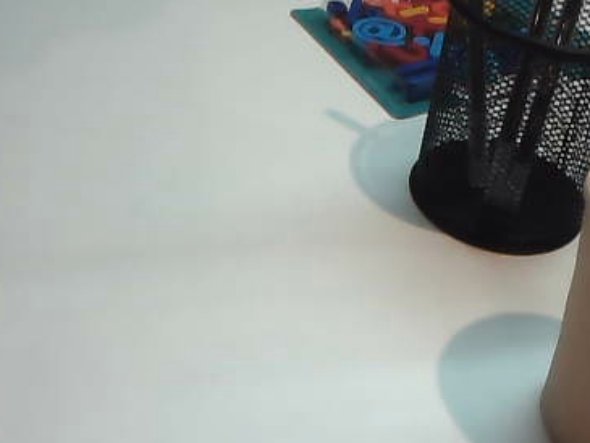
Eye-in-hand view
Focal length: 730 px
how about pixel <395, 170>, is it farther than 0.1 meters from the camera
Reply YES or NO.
YES

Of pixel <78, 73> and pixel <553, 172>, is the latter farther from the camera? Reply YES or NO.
NO

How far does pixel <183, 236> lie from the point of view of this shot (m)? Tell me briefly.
The distance from the camera to pixel <183, 236> is 0.304 meters.

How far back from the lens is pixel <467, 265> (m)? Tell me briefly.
The range from the camera to pixel <467, 265> is 0.300 meters.

